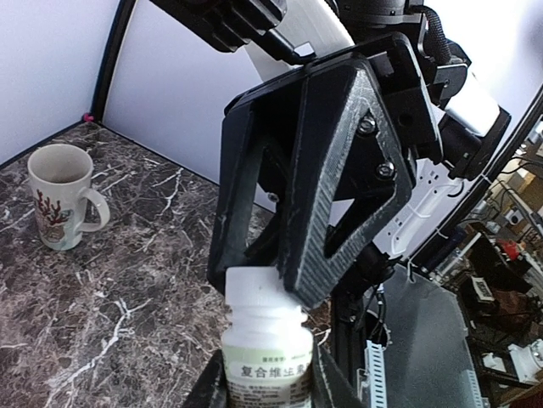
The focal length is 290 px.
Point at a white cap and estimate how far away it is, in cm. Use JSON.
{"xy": [251, 285], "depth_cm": 7.9}
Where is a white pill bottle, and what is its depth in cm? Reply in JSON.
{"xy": [266, 343], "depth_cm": 7.4}
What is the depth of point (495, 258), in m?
2.640
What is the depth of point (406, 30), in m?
0.158
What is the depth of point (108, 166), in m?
0.558
